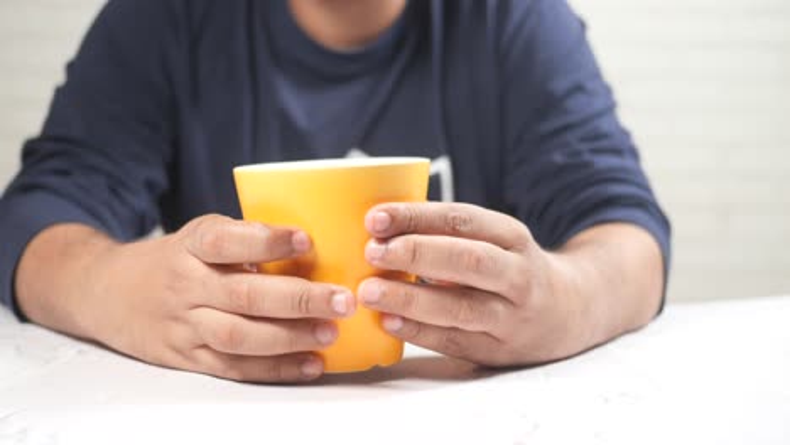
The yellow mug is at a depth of 65.2 cm.
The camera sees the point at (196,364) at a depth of 70.5 cm.
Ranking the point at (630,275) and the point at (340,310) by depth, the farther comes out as the point at (630,275).
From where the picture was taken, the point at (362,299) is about 65.5 cm away.
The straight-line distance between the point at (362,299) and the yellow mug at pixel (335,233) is 3.5 cm.
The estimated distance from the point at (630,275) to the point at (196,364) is 26.7 cm.
